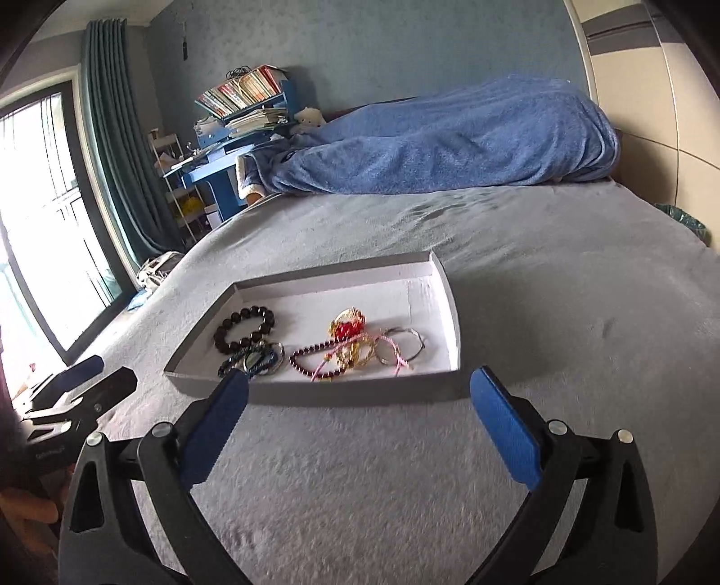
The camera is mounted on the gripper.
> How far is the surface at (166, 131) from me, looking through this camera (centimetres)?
165.4 cm
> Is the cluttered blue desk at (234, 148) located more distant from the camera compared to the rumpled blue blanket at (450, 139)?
yes
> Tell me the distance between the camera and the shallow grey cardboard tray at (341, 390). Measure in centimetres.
19.8 cm
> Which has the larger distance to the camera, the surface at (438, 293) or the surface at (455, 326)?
the surface at (438, 293)
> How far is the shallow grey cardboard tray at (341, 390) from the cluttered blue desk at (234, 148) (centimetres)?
153.8 cm
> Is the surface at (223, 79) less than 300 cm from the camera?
yes
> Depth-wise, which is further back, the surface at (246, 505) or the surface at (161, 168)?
the surface at (161, 168)
